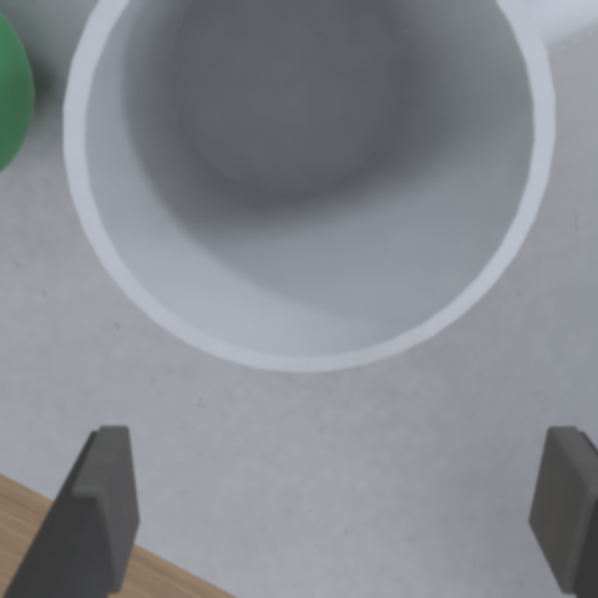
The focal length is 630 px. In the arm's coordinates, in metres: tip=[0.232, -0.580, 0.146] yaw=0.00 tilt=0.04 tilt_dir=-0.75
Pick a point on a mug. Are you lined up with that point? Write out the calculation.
Mug: at (313, 163)
Spot straight below the gripper: (304, 268)
Gap right in the picture: about 0.001 m
Gap up in the picture: about 0.035 m
Picture right, in the arm's axes = (cos(yaw), sin(yaw)) = (cos(0.00), sin(0.00)) = (1.000, 0.000)
Picture up, in the arm's axes = (-sin(yaw), cos(yaw)) = (0.000, 1.000)
Move = gap right * picture right + gap up * picture up = 0.001 * (1.000, 0.000) + 0.035 * (0.000, 1.000) = (0.001, 0.035) m
Goal = tip + move = (0.232, -0.580) + (0.001, 0.035) = (0.233, -0.545) m
Length of the move = sqrt(0.001^2 + 0.035^2) = 0.035 m
Lined up (within 0.02 m)? 0.035 >= 0.02, so no
